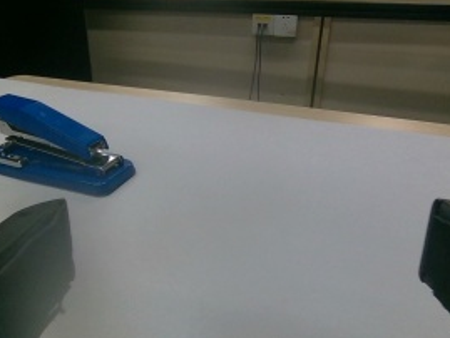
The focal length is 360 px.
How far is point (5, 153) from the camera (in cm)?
32.1
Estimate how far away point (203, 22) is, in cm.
148.2
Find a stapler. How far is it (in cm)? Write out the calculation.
Location: (54, 153)
Edge pixels: (50, 184), (66, 118)
Span in the image = √((66 - 50)² + (184 - 118)²) = 68 px
True span ≈ 5.7 cm
Depth = focal length · true span / span in the image = 360 · 5.7 / 68 = 30.2 cm
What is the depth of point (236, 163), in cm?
33.1
